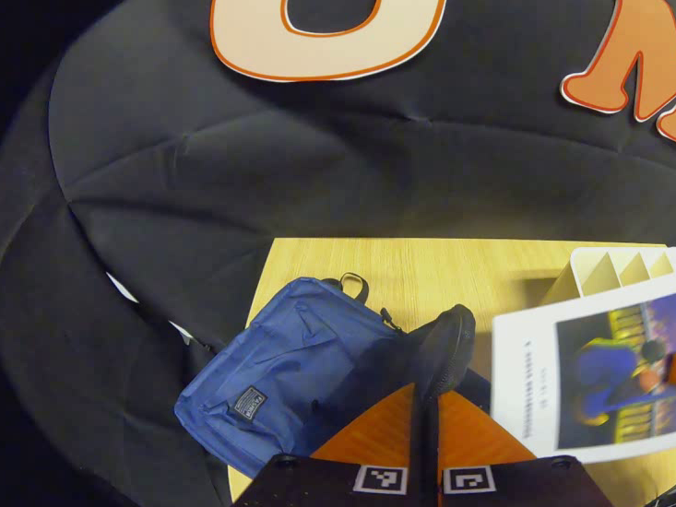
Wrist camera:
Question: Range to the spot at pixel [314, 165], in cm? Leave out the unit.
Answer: 45.8

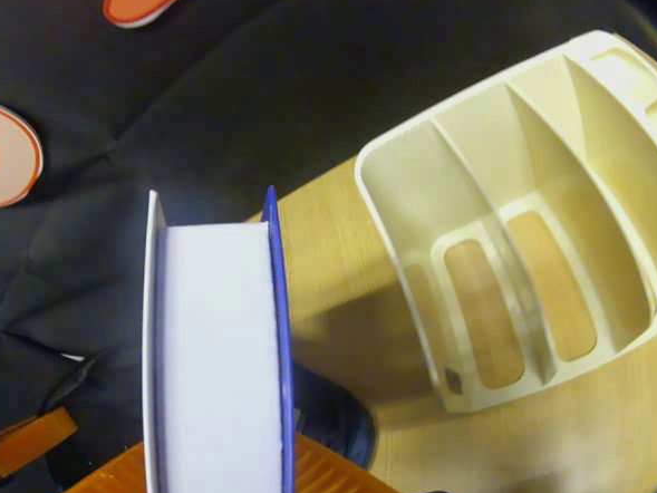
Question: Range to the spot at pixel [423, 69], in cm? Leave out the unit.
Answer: 40.4

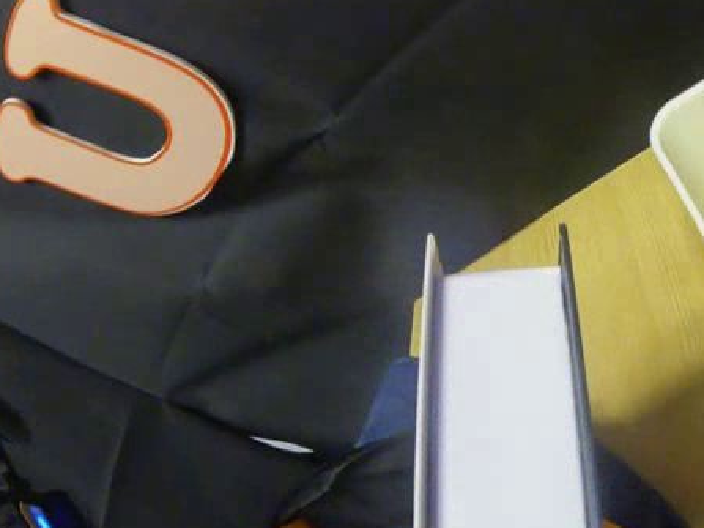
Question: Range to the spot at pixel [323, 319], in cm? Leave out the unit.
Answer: 78.5

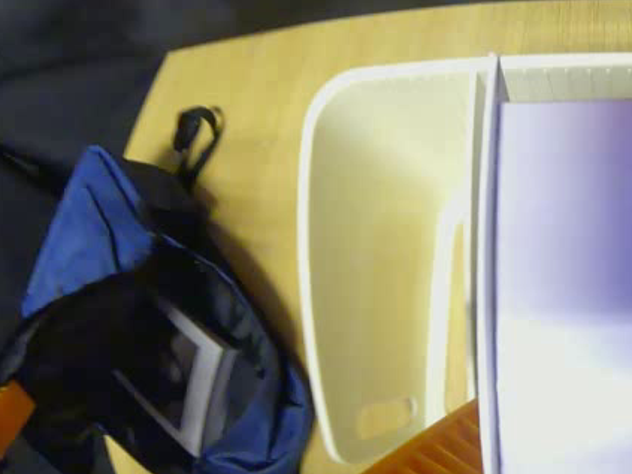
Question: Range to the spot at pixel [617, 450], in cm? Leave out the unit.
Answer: 7.6

